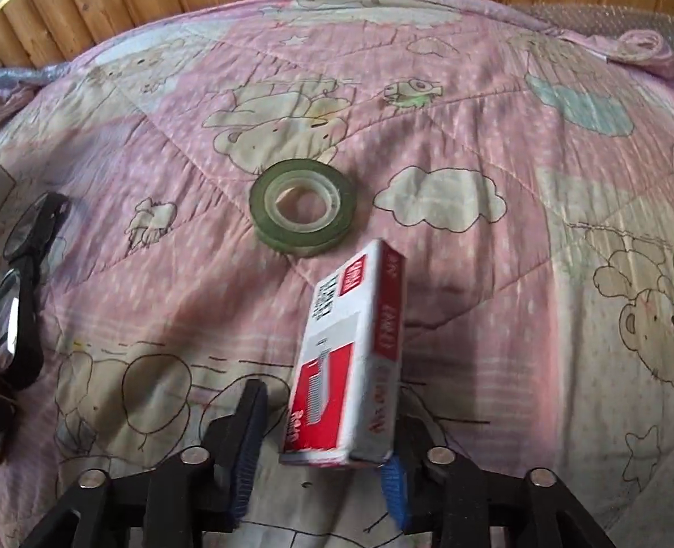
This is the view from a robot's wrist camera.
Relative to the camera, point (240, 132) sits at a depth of 21 centimetres.
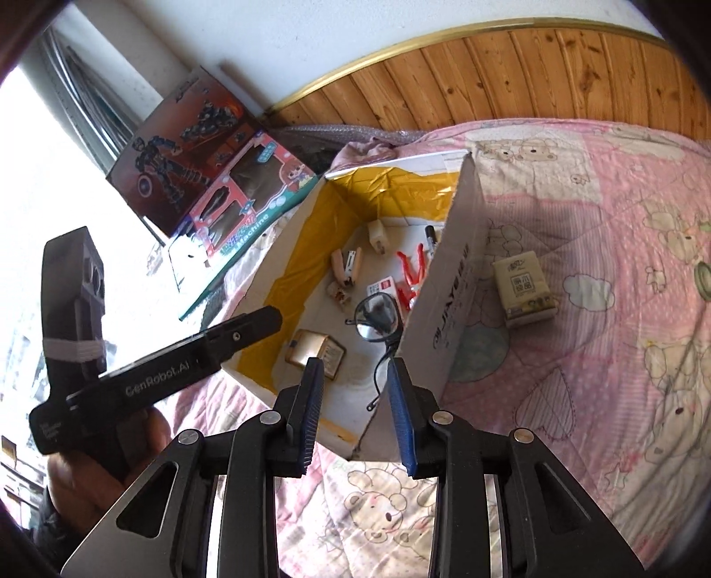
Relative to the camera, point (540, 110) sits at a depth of 35 centimetres.
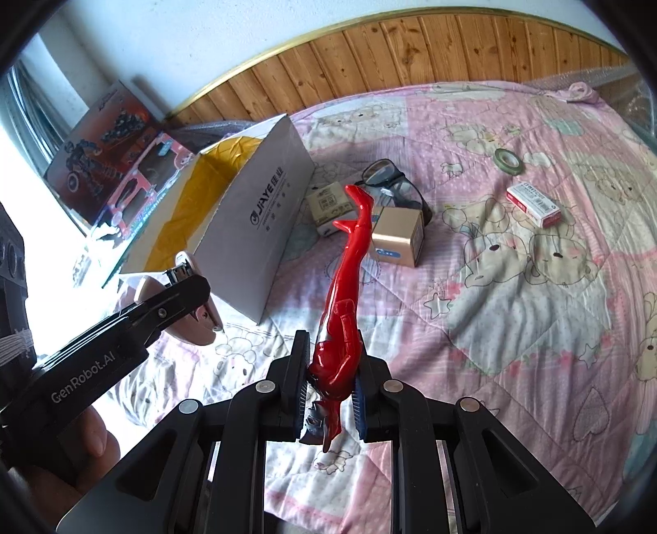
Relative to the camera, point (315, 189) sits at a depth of 41 centimetres.
